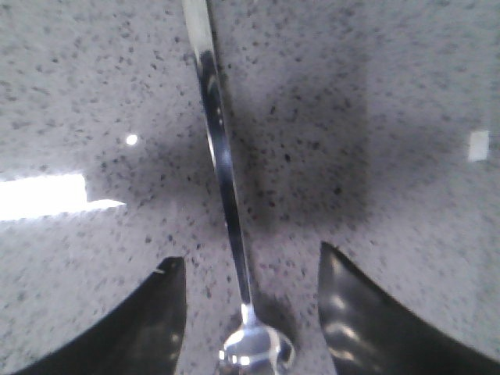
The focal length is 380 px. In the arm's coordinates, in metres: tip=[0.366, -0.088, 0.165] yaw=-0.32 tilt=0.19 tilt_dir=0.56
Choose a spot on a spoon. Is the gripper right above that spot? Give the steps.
Spoon: pixel (255, 349)
Spot straight below the gripper: (242, 230)
Offset right in the picture: about 0.005 m
Offset up in the picture: about -0.059 m
Picture right, in the arm's axes = (cos(yaw), sin(yaw)) = (cos(-0.32), sin(-0.32)) = (0.949, -0.315)
Picture up, in the arm's axes = (-sin(yaw), cos(yaw)) = (0.315, 0.949)
Move = offset right * picture right + offset up * picture up = 0.005 * (0.949, -0.315) + (-0.059) * (0.315, 0.949) = (-0.014, -0.058) m
Goal = tip + move = (0.366, -0.088) + (-0.014, -0.058) = (0.352, -0.146) m
Length of the move = sqrt((-0.014)^2 + (-0.058)^2) = 0.060 m
Lined up (within 0.02 m)? 0.060 >= 0.02, so no
